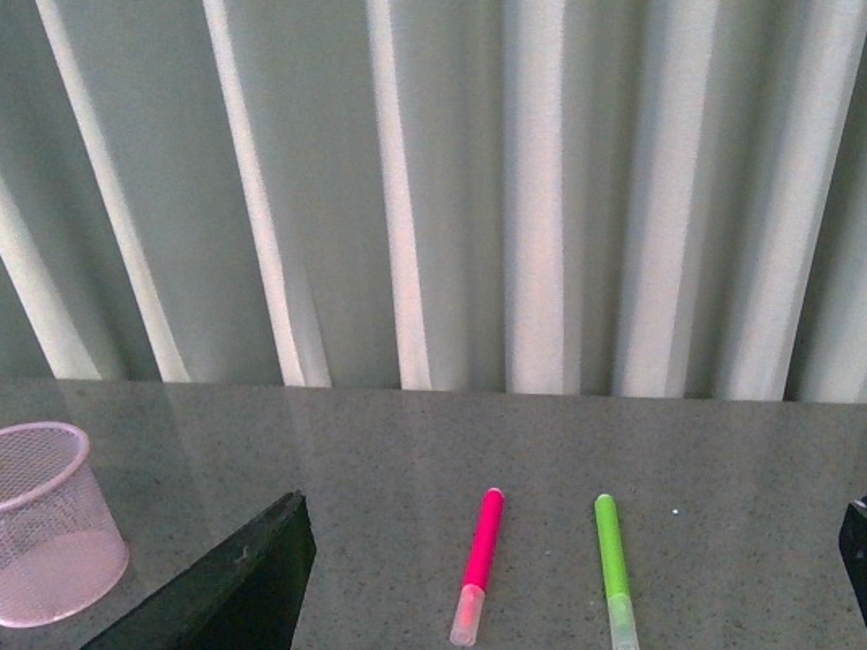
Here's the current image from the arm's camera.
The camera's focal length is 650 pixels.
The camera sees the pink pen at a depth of 0.43 m.
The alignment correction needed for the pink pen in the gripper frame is 0.03 m to the left and 0.26 m down.
